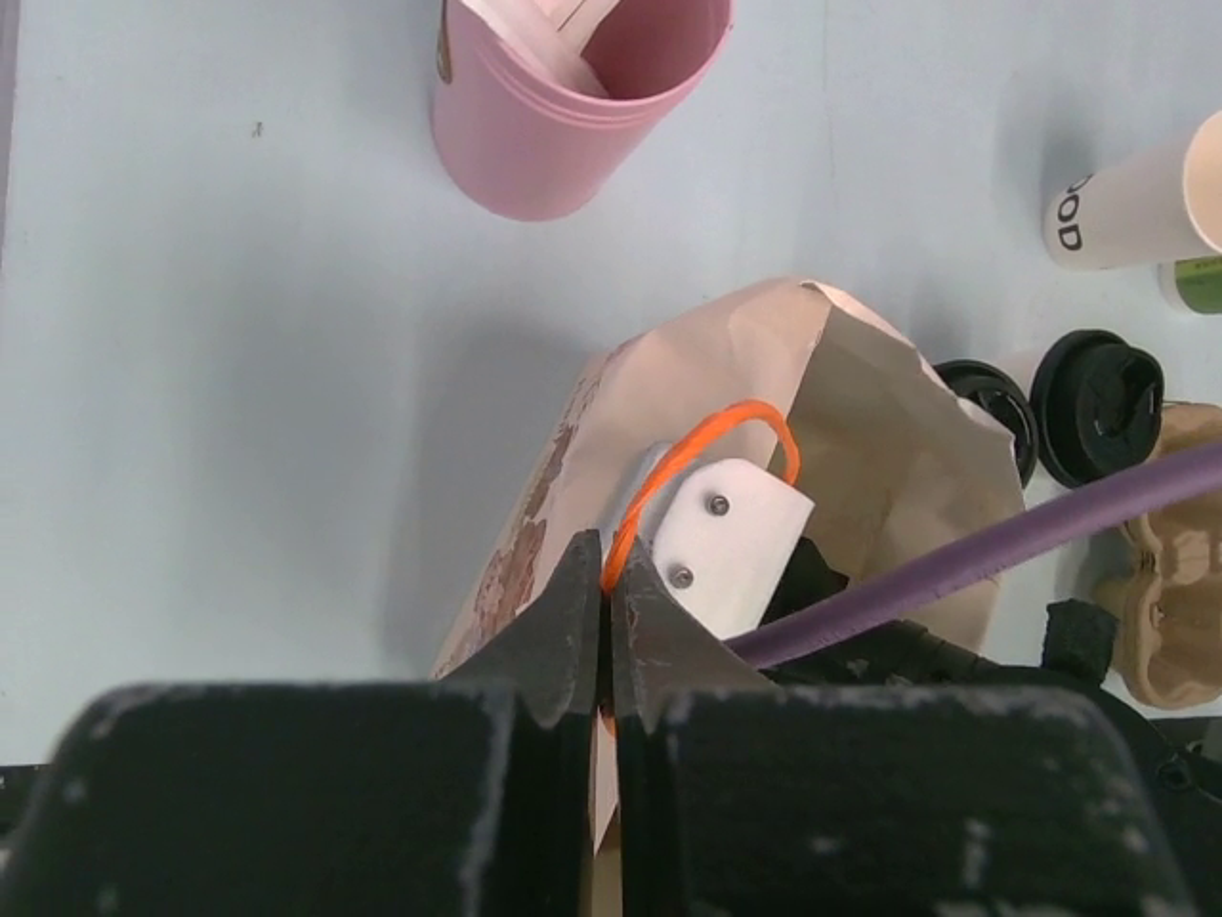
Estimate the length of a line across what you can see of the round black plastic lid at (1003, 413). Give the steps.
Actual size ≈ 6.3 cm
Edge pixels: (962, 360), (1036, 455)
Size in pixels = √((1036 - 962)² + (455 - 360)²) = 120 px
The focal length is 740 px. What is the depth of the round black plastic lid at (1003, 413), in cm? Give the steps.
Distance from the camera = focal length × actual size / size in pixels = 740 × 6.3 / 120 = 38.9 cm
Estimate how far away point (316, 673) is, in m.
0.389
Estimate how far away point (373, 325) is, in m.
0.392
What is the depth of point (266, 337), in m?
0.376
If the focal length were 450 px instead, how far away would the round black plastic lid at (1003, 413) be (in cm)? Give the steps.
Distance from the camera = focal length × actual size / size in pixels = 450 × 6.3 / 120 = 23.6 cm
